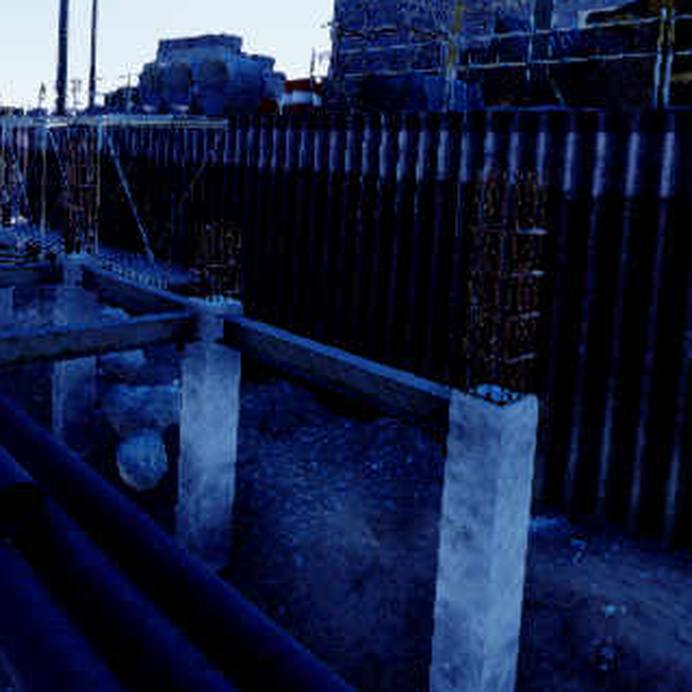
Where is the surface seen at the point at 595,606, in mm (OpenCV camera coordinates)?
(2989, 2990, 8932)

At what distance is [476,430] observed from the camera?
267 inches

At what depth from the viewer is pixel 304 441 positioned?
14.4 metres

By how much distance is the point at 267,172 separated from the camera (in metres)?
15.9

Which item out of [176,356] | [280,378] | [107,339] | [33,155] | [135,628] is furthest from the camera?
[33,155]

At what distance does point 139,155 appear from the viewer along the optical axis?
67.0ft

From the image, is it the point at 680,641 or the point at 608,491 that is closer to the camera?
the point at 680,641

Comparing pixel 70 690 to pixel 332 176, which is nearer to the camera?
pixel 70 690

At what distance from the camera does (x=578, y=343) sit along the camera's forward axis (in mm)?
10768

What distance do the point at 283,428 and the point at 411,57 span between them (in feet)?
26.8

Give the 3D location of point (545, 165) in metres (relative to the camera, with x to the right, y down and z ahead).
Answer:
(3.18, -2.89, 10.61)

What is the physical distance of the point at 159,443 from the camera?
539 inches

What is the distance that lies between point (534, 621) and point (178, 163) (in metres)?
14.5

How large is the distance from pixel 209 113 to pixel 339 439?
9791 mm

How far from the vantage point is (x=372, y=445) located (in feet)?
44.5

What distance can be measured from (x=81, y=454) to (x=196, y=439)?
5.28 meters

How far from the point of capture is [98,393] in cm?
1731

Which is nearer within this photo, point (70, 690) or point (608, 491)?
point (70, 690)

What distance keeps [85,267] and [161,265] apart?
580 centimetres

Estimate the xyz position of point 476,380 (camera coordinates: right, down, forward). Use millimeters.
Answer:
(1250, 275, 6777)

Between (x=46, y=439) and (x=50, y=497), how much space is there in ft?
4.18

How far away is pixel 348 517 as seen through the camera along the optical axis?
1160 cm

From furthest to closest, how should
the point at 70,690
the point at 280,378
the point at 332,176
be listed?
the point at 280,378
the point at 332,176
the point at 70,690
